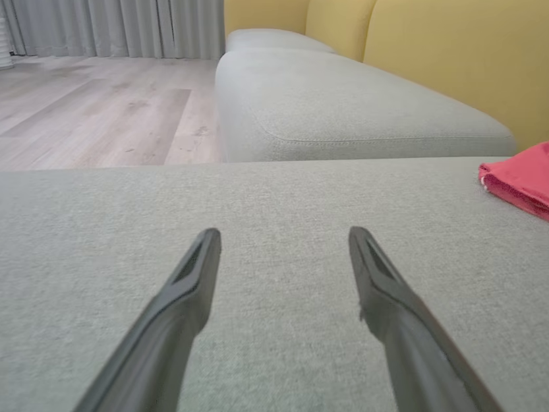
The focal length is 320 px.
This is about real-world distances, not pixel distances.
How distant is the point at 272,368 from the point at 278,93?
24.86 inches

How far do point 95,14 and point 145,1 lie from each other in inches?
18.86

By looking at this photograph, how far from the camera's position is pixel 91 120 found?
5.094 feet

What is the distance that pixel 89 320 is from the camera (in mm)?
155

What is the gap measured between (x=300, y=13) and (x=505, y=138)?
227.9 cm

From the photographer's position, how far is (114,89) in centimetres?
207.5

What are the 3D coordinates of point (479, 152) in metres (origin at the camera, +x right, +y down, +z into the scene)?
(0.383, -0.100, 0.585)

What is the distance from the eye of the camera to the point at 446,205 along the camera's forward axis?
0.259 m

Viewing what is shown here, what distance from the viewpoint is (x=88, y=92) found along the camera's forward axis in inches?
78.10

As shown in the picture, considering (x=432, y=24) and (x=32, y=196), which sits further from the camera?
(x=432, y=24)

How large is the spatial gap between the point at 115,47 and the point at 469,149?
3.539 meters

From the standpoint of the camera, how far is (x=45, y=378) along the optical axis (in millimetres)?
130

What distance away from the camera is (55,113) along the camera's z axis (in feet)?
5.324

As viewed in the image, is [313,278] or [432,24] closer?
[313,278]

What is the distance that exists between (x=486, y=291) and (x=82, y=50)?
3916 mm

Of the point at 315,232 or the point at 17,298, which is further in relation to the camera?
the point at 315,232

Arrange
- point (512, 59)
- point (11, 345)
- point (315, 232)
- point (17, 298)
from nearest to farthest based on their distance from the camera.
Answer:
point (11, 345)
point (17, 298)
point (315, 232)
point (512, 59)

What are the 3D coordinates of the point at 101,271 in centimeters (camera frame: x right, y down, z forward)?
(-9.9, 3.8, 18.4)

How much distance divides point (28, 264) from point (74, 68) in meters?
3.075

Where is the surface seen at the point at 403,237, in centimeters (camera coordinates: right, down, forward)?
(8.9, 2.2, 21.7)

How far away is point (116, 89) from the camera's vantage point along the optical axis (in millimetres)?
2079

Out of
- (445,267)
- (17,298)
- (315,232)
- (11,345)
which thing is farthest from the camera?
(315,232)

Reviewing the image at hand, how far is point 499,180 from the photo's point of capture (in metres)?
0.283
